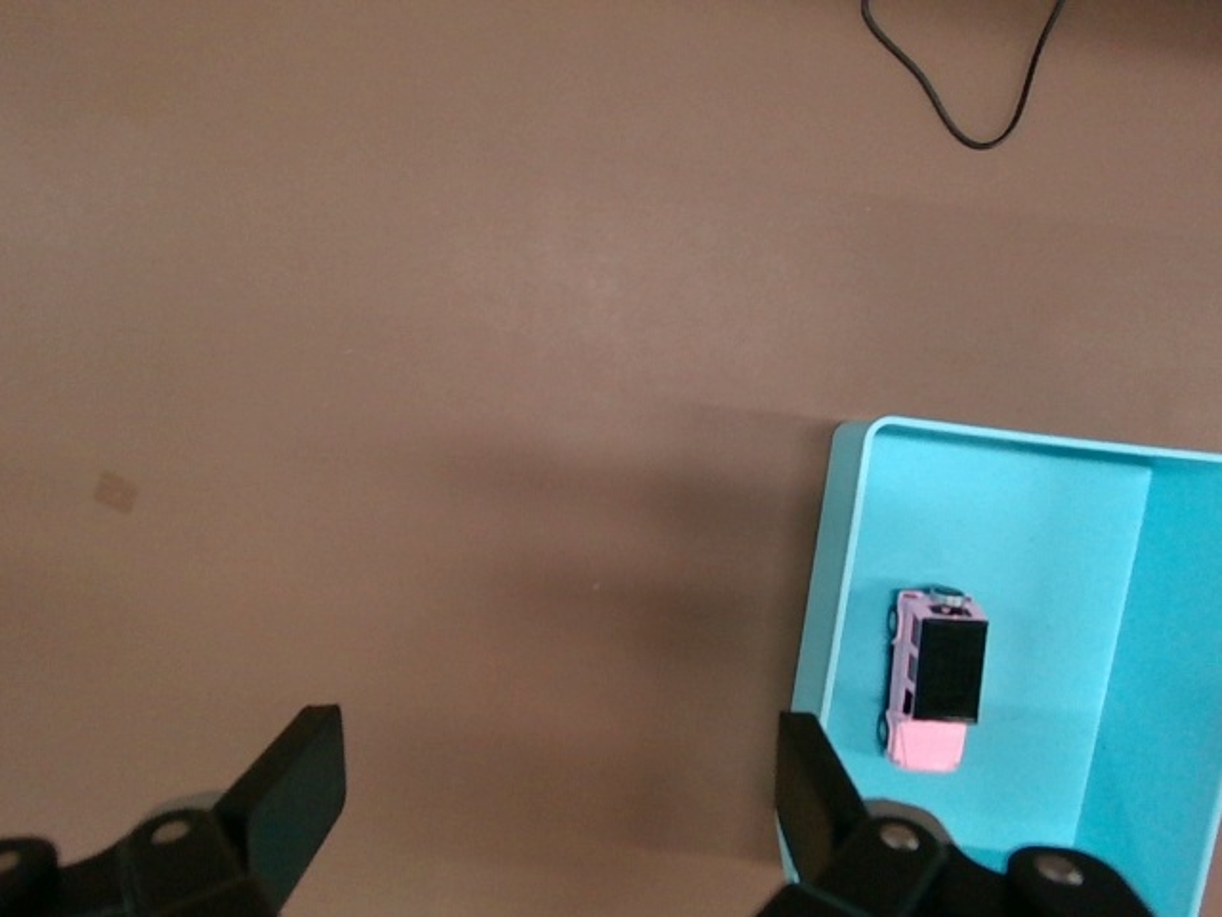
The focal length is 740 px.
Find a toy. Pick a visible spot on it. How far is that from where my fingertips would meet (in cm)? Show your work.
Where the fingertips would meet: pixel (566, 730), depth ≈ 16.4 cm
Toy: pixel (940, 625), depth ≈ 47.0 cm
Ahead = object depth − fingertip depth = 47.0 − 16.4 = 30.6 cm
Right of the fingertips ≈ 21.8 cm
Down from the fingertips ≈ 4.5 cm
Distance = √(ahead² + right² + down²) = √(30.6² + 21.8² + 4.5²) = 37.8 cm
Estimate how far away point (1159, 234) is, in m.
0.49
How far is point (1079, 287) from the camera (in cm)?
49.1
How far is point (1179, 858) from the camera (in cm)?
45.2
